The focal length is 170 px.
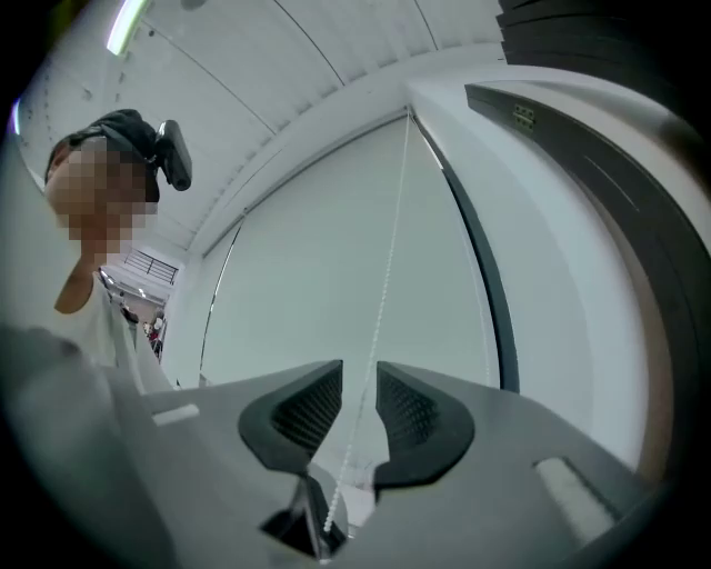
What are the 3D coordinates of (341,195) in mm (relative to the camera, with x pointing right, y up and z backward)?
(-92, 426, -768)

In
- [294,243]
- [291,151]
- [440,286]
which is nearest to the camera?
[440,286]

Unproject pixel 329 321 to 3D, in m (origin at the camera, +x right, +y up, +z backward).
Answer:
(-0.102, -0.133, -0.537)

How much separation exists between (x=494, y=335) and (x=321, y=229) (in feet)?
2.419

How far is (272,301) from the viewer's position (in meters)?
0.727

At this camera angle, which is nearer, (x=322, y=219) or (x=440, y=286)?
(x=440, y=286)

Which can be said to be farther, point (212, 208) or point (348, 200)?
point (212, 208)

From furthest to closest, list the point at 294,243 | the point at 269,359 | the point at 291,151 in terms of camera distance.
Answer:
1. the point at 291,151
2. the point at 294,243
3. the point at 269,359

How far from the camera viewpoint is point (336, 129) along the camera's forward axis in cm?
91.6

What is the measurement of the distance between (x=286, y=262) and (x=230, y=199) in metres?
1.493

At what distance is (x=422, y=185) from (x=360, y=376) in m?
0.679

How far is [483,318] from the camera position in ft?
1.114

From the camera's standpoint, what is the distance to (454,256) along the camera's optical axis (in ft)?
1.388

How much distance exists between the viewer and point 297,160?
1.111 metres

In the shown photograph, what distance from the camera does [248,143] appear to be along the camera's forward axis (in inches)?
42.35

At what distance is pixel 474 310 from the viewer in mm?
356

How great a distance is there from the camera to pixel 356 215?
66.3 cm

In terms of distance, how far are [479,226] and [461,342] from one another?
32.4 centimetres

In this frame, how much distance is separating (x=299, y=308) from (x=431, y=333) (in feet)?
1.573

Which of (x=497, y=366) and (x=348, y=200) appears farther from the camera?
(x=348, y=200)

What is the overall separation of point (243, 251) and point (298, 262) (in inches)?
29.80

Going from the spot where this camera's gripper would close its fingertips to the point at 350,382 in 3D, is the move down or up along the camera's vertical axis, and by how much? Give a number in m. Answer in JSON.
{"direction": "down", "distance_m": 0.232}

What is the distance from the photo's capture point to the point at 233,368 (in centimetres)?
71.3

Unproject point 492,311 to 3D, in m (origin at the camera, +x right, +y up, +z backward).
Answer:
(0.312, -0.072, -0.332)

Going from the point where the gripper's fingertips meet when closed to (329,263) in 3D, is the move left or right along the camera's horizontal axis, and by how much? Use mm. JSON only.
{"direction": "left", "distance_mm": 112}

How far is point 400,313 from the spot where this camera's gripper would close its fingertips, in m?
0.357

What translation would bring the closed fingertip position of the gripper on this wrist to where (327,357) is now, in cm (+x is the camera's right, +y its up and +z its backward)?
(-9.6, -18.4, -38.4)
